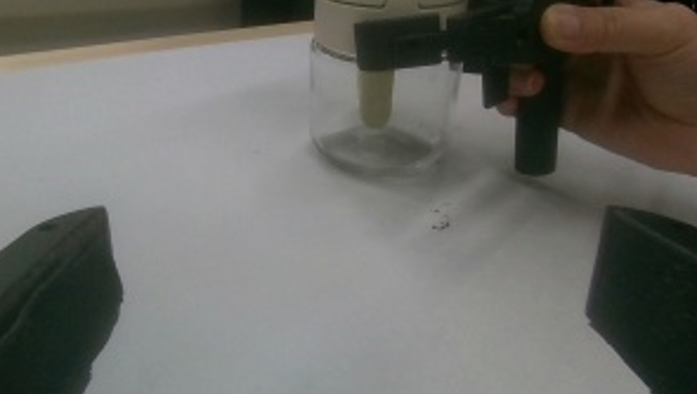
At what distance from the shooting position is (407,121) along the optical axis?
0.905ft

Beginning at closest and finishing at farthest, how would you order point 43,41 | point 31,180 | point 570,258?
point 31,180, point 570,258, point 43,41

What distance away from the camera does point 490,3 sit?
26.4 centimetres

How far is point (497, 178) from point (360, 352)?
17.7 cm

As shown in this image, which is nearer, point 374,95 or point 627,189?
point 374,95

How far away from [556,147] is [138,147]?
0.24 m

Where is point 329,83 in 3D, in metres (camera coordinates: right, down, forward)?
(-0.011, -0.062, 0.280)

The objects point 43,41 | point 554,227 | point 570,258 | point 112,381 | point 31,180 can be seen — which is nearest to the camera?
point 112,381

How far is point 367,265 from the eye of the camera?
0.23m

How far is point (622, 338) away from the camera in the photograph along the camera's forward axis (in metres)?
0.09

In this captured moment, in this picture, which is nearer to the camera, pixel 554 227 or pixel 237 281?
pixel 237 281

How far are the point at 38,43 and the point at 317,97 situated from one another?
142.2cm

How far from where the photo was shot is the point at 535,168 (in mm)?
309

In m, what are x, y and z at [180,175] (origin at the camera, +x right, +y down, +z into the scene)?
(-0.091, -0.011, 0.270)

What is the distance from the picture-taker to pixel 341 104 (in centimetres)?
28.0

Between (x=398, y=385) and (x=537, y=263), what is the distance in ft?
0.37

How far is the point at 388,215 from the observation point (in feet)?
0.89

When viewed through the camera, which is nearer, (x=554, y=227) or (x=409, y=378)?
(x=409, y=378)

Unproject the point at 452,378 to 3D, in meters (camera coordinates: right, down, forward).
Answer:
(0.036, 0.065, 0.187)

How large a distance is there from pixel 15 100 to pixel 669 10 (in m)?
0.36

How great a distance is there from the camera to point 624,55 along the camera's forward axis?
0.26 meters

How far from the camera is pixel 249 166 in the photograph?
0.29 meters

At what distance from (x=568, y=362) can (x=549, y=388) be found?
0.70 inches
